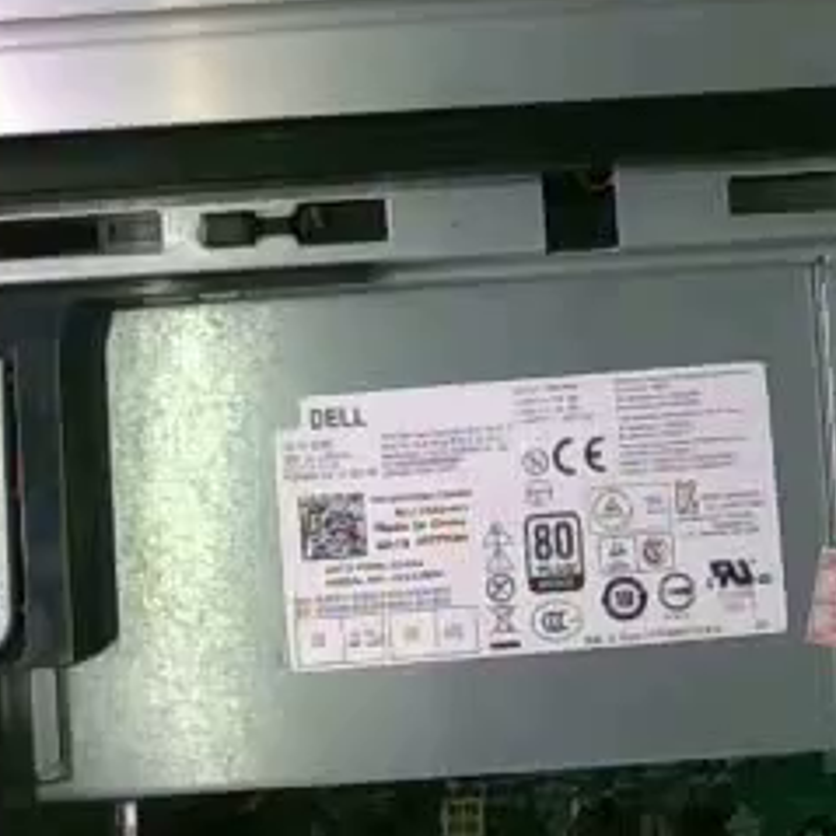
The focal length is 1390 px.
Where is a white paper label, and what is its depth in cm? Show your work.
Pixel: (582, 512)
Edges: (280, 538), (775, 496)
Apparent size = sqrt((775 - 280)^2 + (538 - 496)^2) = 497 px
Actual size ≈ 7.7 cm
Depth = focal length * actual size / apparent size = 1390 * 7.7 / 497 = 21.5 cm
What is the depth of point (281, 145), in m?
0.206
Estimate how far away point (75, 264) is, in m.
0.206
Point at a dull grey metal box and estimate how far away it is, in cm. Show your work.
Pixel: (257, 407)
Edges: (440, 273), (470, 772)
Apparent size = sqrt((470 - 440)^2 + (772 - 273)^2) = 500 px
Actual size ≈ 7.8 cm
Depth = focal length * actual size / apparent size = 1390 * 7.8 / 500 = 21.7 cm
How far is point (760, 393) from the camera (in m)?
0.217
